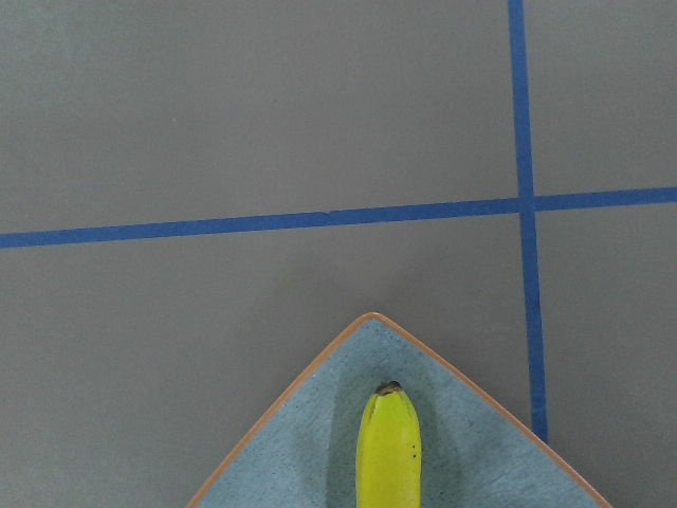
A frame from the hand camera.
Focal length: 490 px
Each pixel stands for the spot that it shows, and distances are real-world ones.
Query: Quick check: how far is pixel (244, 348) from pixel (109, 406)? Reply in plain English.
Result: My estimate is 0.108 m.
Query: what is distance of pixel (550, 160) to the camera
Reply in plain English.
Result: Its depth is about 0.329 m.
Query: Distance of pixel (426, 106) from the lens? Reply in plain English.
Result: I'd say 0.333 m.
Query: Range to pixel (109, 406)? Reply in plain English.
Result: Depth: 0.352 m.
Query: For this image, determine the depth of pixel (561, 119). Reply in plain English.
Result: Its depth is about 0.327 m.
